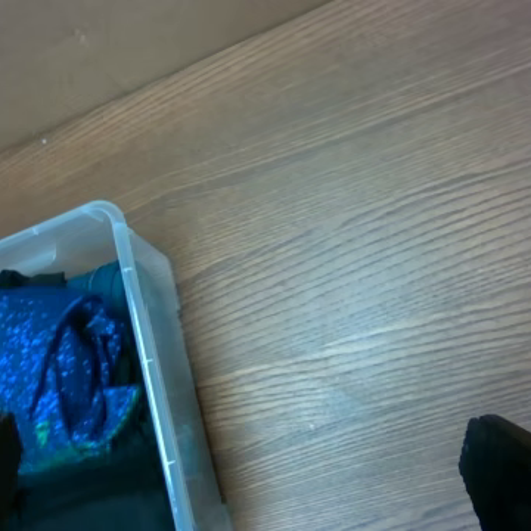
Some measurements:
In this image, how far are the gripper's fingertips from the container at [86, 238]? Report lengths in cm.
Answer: 40.7
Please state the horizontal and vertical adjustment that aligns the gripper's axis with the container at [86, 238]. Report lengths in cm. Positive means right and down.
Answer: -15.4, 10.0
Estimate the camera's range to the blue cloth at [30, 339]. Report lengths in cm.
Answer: 40.3
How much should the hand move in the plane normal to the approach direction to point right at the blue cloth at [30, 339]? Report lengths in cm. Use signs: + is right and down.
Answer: -17.9, 15.5
